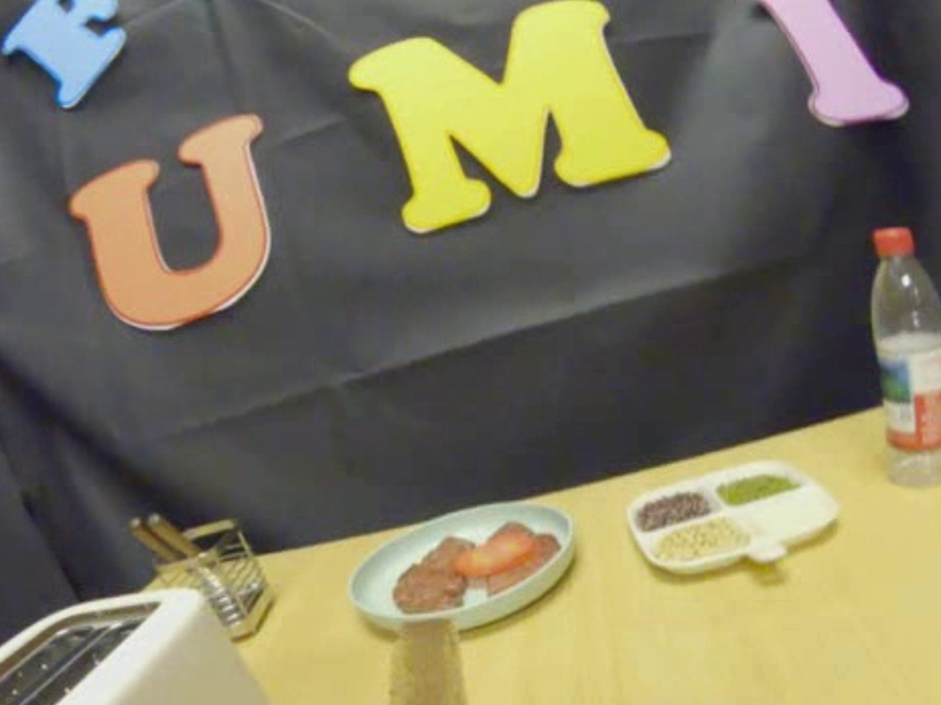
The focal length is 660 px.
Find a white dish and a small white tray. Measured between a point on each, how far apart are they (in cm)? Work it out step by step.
White dish: pixel (467, 525), depth ≈ 64.0 cm
Small white tray: pixel (791, 515), depth ≈ 47.1 cm
Difference across the image ≈ 25.8 cm
Depth difference = 64.0 - 47.1 = 16.9 cm
Distance = √(difference across the image² + depth difference²) = √(25.8² + 16.9²) = 30.8 cm
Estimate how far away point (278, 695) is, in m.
0.432
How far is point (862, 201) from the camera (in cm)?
69.5
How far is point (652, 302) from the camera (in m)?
0.781
